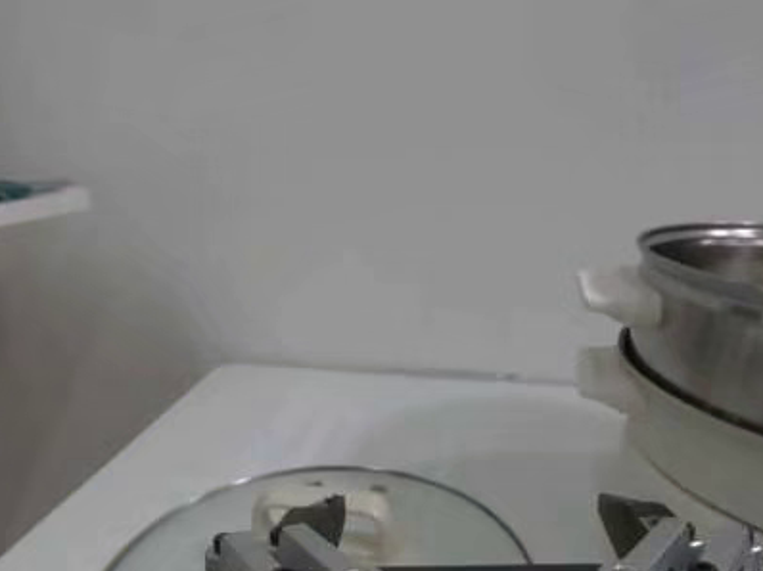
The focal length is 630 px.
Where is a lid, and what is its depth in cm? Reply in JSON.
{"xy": [416, 522], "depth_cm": 48.0}
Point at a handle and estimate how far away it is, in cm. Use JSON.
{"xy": [616, 294], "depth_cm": 38.0}
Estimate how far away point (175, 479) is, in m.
0.528
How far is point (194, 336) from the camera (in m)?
0.775
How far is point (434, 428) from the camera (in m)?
0.632
